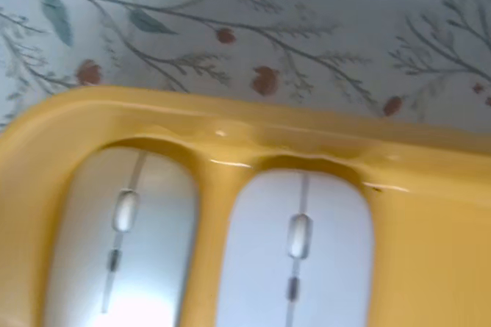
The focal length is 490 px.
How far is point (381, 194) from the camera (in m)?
0.201
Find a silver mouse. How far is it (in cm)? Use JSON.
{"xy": [130, 204], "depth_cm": 19.4}
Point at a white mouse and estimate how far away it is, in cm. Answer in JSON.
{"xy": [296, 268], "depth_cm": 18.6}
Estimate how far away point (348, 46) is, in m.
0.204
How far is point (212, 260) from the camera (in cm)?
21.4
